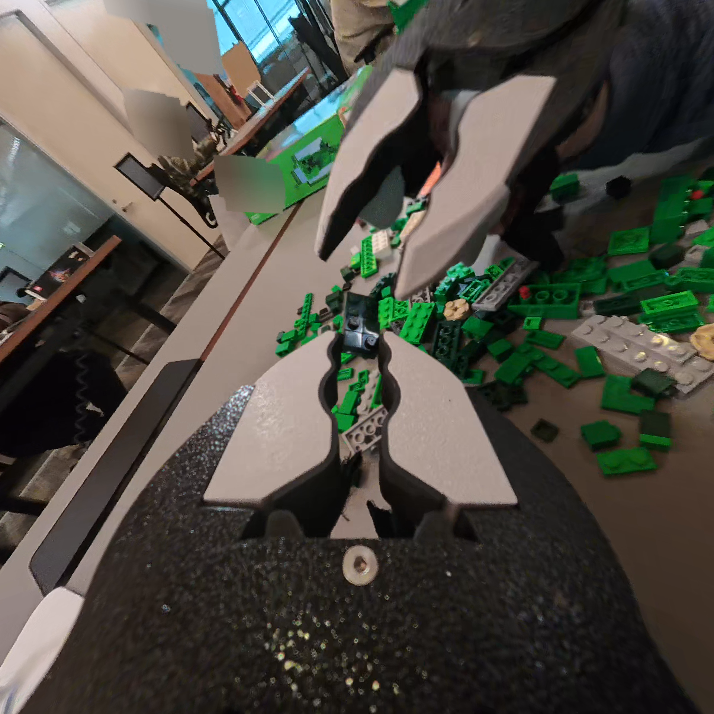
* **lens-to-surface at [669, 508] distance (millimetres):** 102
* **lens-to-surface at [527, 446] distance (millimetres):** 75
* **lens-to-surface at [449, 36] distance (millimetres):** 126
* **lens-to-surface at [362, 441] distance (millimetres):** 170
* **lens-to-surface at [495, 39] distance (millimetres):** 116
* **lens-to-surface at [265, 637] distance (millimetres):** 42
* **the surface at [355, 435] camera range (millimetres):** 173
